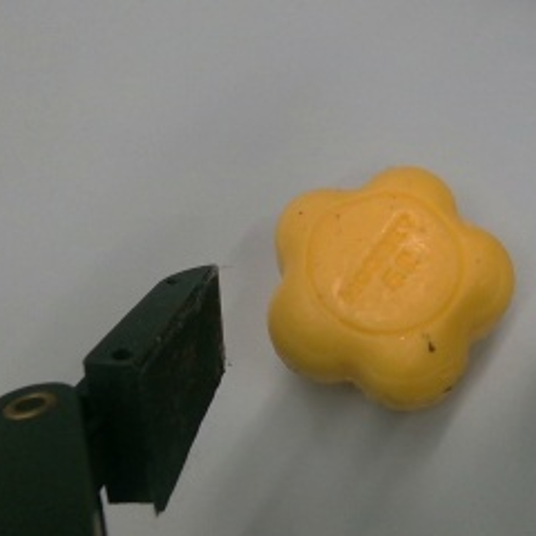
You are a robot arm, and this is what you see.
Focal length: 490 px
Operator: Would you mind estimating how wide the yellow flower-shaped soap bar is, in cm? Leave out the unit.
Robot: 6
